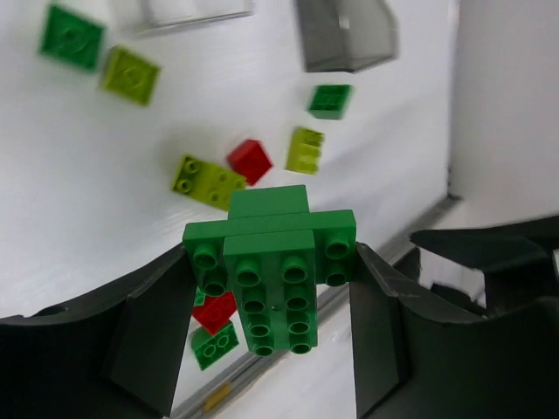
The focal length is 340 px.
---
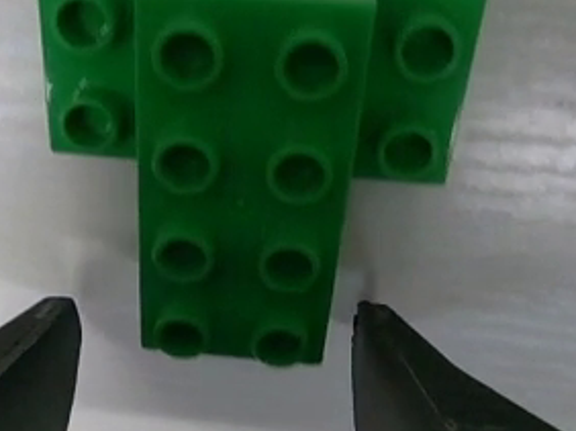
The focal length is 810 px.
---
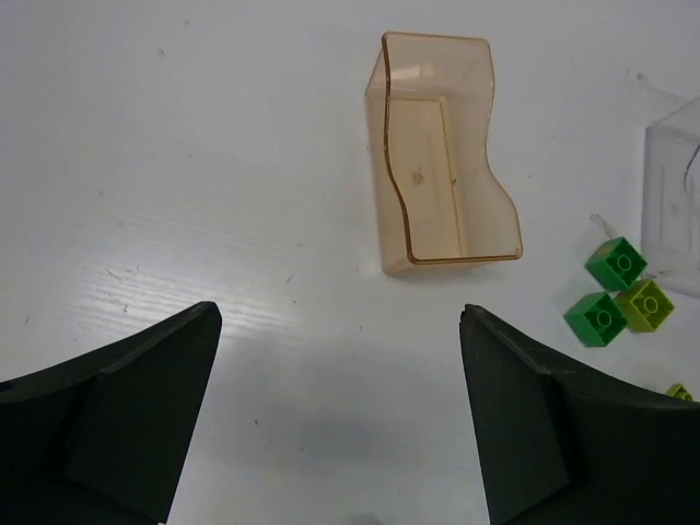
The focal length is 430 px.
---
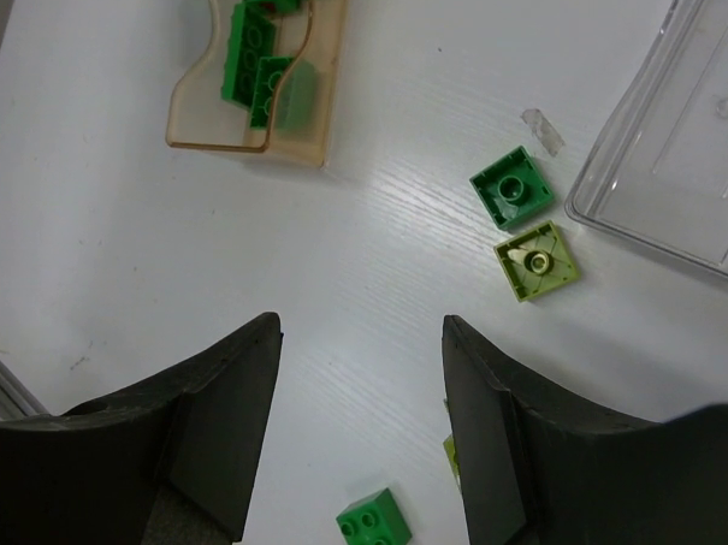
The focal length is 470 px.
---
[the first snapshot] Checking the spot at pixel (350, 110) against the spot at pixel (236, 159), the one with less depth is the spot at pixel (236, 159).
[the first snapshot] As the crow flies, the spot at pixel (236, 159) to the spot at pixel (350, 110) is 19.8 cm.
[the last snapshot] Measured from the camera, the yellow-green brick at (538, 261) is 23.6 cm away.
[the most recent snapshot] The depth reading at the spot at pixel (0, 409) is 47.7 cm.
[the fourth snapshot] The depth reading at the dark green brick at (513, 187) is 24.5 cm.
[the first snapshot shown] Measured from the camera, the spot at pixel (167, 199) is 30.0 cm away.
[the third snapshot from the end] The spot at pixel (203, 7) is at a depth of 10.3 cm.
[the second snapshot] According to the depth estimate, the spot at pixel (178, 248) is 12.5 cm from the camera.
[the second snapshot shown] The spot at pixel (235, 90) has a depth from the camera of 10.9 cm.
